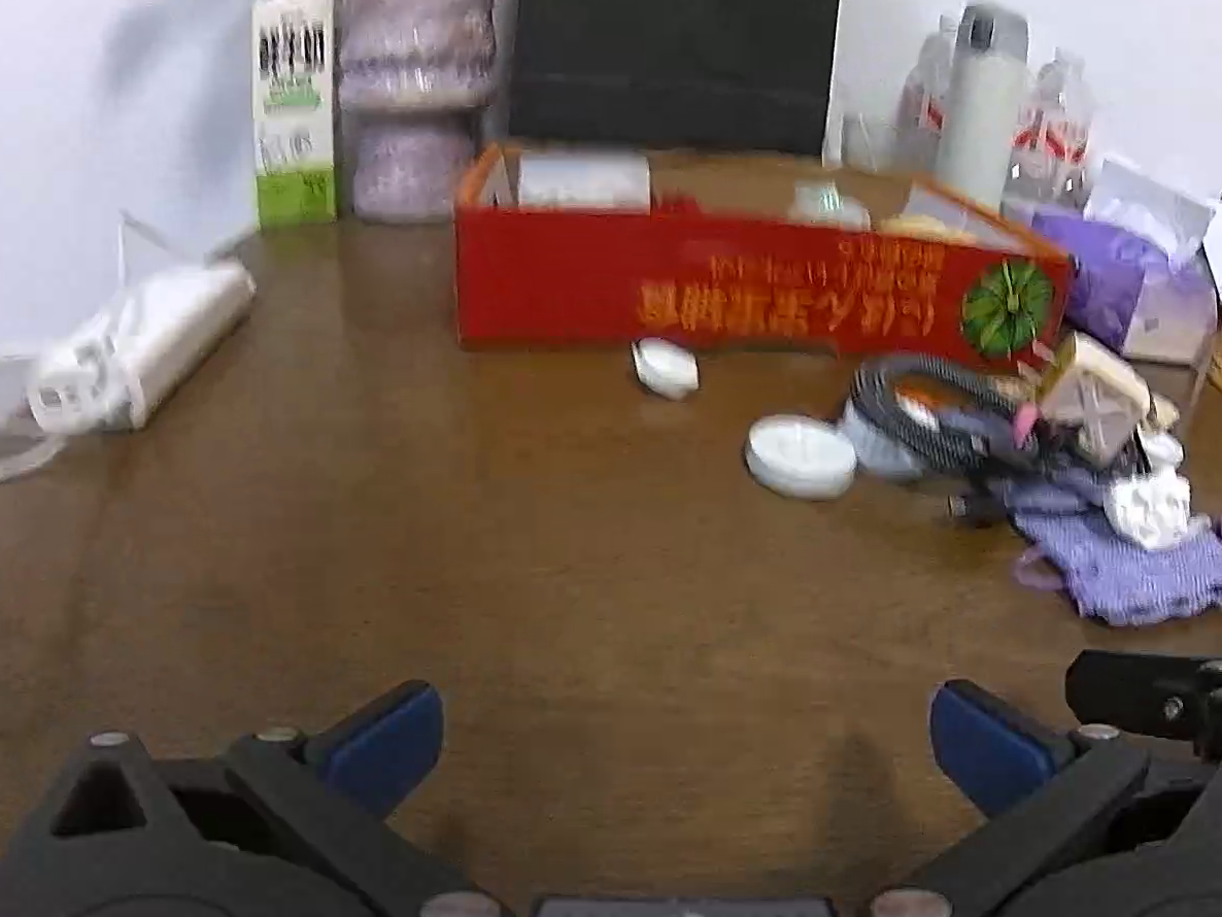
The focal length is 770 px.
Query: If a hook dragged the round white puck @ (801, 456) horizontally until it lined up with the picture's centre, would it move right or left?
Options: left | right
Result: left
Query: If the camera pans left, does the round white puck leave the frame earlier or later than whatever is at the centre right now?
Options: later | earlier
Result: earlier
